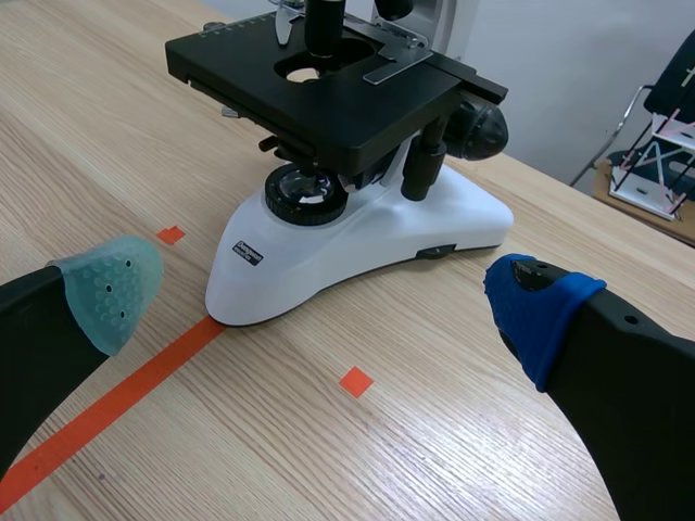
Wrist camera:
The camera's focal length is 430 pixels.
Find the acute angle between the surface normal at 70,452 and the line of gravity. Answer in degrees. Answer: 0
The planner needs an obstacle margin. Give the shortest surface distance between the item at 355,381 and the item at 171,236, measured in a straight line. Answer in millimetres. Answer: 198
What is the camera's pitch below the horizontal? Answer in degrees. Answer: 49
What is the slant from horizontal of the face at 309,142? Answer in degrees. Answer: 83
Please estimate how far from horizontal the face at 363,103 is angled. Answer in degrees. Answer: 0
